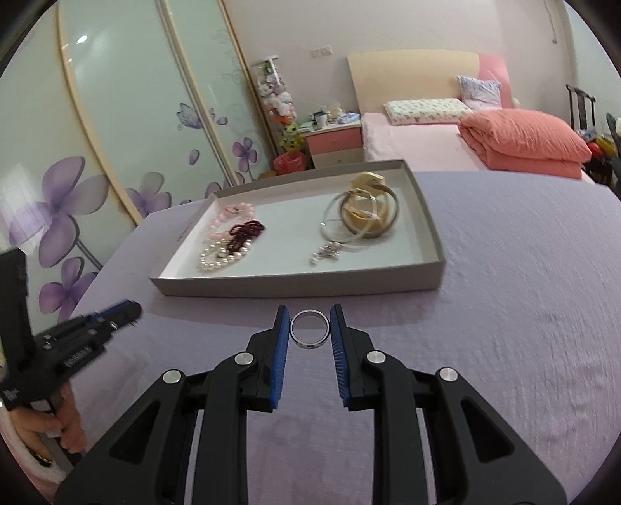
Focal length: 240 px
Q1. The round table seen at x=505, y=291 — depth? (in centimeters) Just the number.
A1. 15.8

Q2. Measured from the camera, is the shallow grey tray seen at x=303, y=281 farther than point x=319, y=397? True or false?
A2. True

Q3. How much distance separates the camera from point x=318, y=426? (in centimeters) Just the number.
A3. 13.1

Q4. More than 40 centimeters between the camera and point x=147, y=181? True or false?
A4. True

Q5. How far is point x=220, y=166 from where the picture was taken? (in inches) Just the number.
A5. 56.9

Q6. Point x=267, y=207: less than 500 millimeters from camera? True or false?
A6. True

